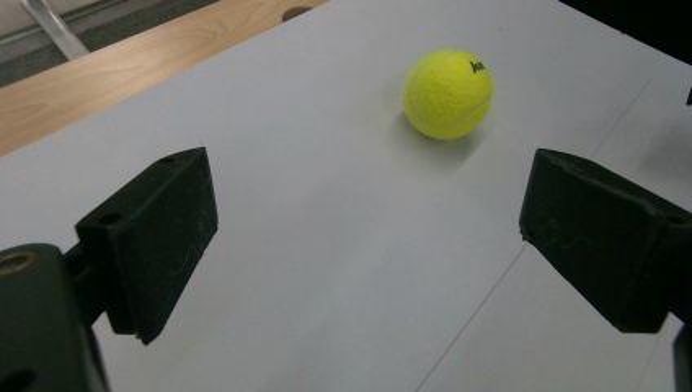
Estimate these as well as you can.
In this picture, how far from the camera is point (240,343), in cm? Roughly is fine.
Maybe 20 centimeters.

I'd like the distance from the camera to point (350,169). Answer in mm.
Around 267 millimeters.

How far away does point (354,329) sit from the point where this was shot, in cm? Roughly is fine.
It's about 21 centimeters away.

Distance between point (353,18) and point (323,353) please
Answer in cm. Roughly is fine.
Straight line: 32 centimeters.

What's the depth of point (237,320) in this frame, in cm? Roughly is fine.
20 centimeters or so.

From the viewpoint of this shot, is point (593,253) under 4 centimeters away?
no

